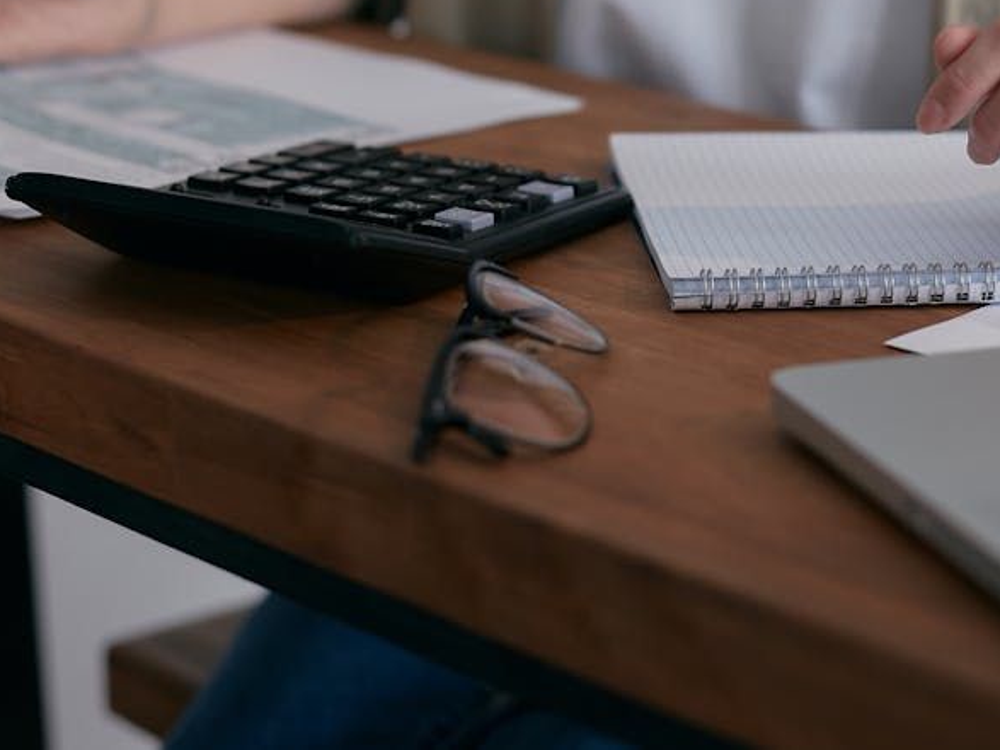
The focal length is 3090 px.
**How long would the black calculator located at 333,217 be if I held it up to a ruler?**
Best guess, 0.190 m.

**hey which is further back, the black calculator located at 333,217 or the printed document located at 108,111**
The printed document is more distant.

